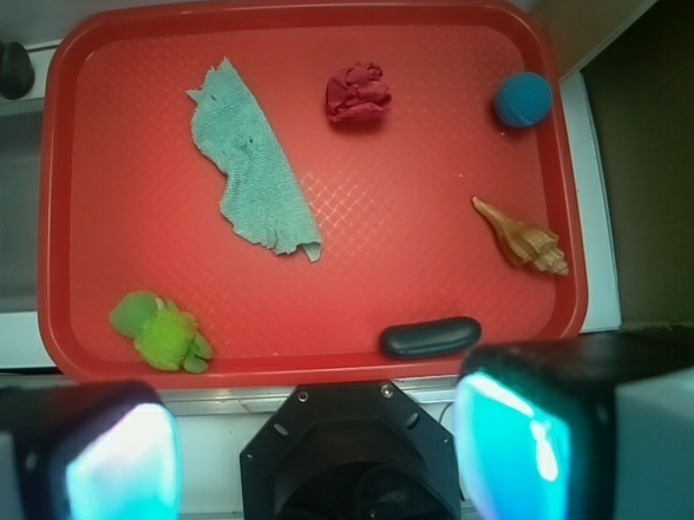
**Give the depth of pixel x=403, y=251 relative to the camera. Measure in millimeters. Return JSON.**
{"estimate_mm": 317}

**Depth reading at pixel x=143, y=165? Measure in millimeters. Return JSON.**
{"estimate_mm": 301}

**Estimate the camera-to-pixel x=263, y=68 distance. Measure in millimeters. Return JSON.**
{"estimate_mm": 320}

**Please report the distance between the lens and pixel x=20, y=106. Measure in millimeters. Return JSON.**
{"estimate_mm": 305}

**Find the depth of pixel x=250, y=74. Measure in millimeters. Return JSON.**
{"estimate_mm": 319}

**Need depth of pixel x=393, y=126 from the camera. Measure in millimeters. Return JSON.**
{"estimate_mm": 328}

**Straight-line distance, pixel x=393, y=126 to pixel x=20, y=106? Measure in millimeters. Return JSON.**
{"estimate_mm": 328}

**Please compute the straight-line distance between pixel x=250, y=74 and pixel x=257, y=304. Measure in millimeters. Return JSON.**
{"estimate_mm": 192}

